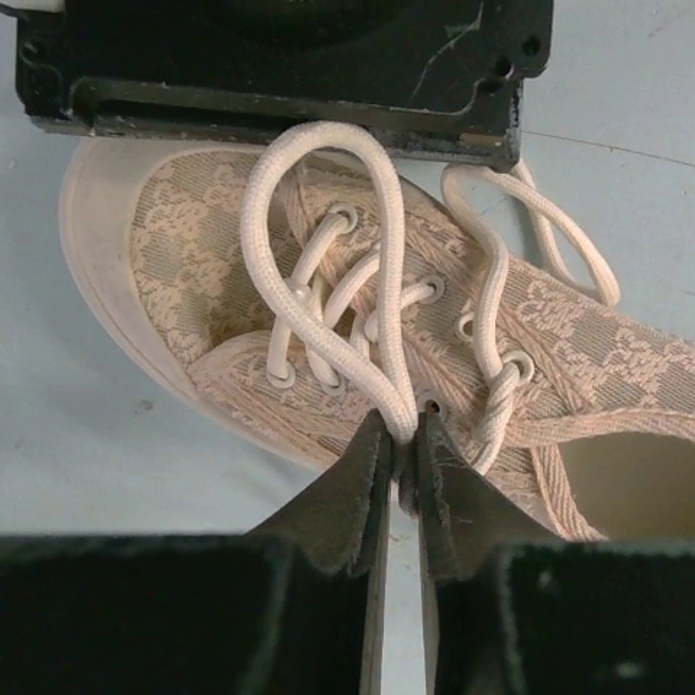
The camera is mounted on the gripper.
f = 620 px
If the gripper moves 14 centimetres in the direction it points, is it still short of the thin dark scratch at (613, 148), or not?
No
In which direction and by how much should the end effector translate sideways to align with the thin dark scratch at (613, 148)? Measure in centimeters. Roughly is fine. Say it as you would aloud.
Seven centimetres to the right
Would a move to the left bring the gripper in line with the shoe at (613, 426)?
No
